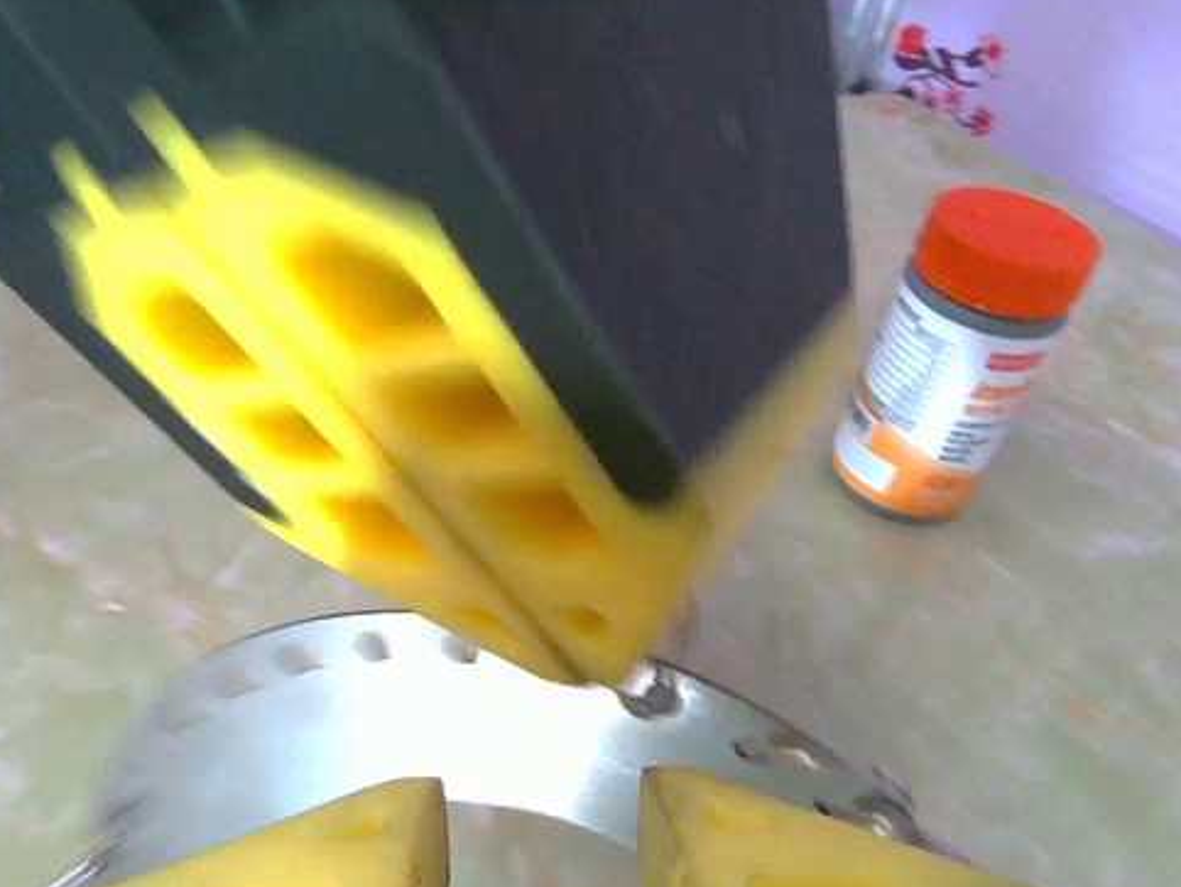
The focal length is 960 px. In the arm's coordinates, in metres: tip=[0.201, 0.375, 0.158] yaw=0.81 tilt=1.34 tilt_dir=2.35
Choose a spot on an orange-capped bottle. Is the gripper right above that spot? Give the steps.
Orange-capped bottle: at (1000, 265)
Where the gripper would land: (544, 818)
Gap right in the picture ≈ 0.143 m
Gap up in the picture ≈ 0.201 m
Picture right, in the arm's axes = (cos(yaw), sin(yaw)) = (cos(0.81), sin(0.81)) = (0.689, 0.724)
Picture up, in the arm's axes = (-sin(yaw), cos(yaw)) = (-0.724, 0.689)
Move = gap right × picture right + gap up × picture up = 0.143 × (0.689, 0.724) + 0.201 × (-0.724, 0.689) = (-0.047, 0.242) m
New position = tip + move = (0.201, 0.375) + (-0.047, 0.242) = (0.154, 0.617) m
Distance to move = √((-0.047)² + 0.242²) = 0.247 m
Lined up (within 0.02 m)? 0.247 ≥ 0.02, so no
